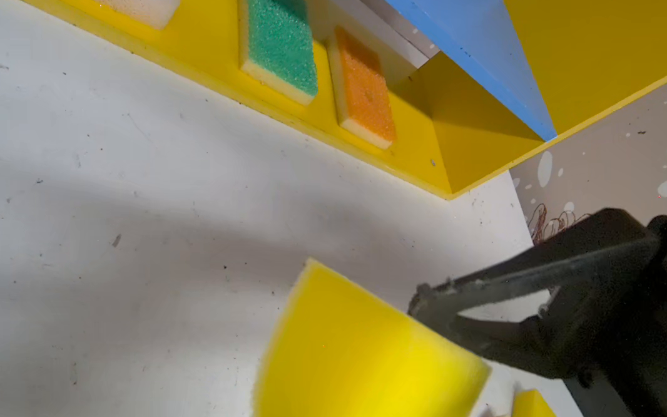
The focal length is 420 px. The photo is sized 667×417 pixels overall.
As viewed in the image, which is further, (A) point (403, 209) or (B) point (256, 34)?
(A) point (403, 209)

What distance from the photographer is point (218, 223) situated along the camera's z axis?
289 mm

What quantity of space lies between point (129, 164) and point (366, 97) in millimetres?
256

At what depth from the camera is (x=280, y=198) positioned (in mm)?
341

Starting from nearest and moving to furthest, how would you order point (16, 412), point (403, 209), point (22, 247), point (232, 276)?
point (16, 412)
point (22, 247)
point (232, 276)
point (403, 209)

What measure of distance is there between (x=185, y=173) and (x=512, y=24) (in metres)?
0.446

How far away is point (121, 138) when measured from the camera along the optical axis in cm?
26.5

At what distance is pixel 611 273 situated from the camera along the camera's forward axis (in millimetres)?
139

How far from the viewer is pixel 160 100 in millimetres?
298

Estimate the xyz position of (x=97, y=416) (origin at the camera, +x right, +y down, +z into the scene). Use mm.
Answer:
(-112, 92, 192)

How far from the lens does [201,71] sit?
12.73 inches

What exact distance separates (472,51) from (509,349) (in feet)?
0.886

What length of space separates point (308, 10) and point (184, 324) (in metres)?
0.352

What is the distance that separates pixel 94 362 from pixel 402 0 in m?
0.277

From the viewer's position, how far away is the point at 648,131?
0.710 m

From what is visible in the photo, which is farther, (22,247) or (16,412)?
(22,247)

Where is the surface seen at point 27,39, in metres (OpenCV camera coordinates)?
(-0.177, -0.090, 0.250)

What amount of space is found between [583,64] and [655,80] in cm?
7.3

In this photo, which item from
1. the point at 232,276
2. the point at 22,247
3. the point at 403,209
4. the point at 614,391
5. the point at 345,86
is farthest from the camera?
the point at 403,209

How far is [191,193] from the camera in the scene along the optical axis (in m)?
0.283

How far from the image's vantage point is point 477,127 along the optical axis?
1.787 ft

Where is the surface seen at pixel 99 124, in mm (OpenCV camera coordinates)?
(-142, -47, 259)

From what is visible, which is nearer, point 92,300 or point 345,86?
point 92,300
